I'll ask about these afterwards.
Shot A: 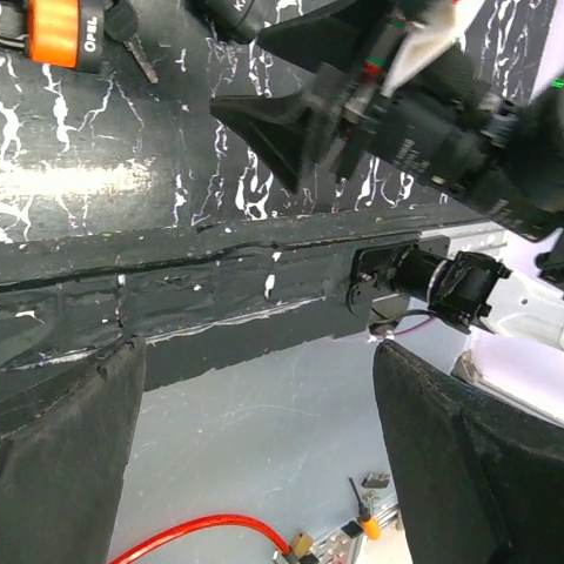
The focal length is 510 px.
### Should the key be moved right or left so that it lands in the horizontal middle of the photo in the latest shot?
Right.

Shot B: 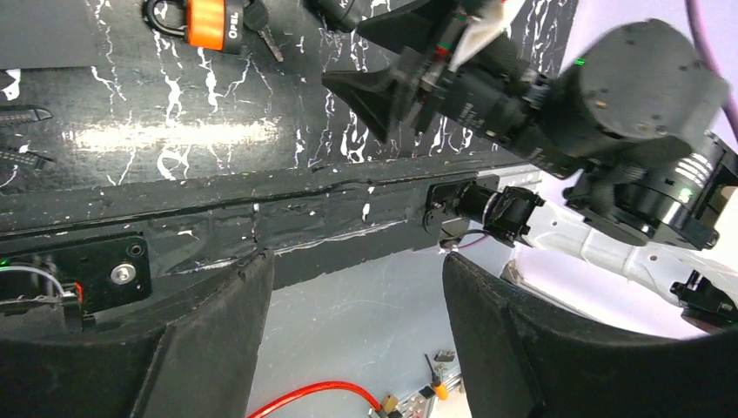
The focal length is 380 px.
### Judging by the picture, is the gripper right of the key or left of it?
Right.

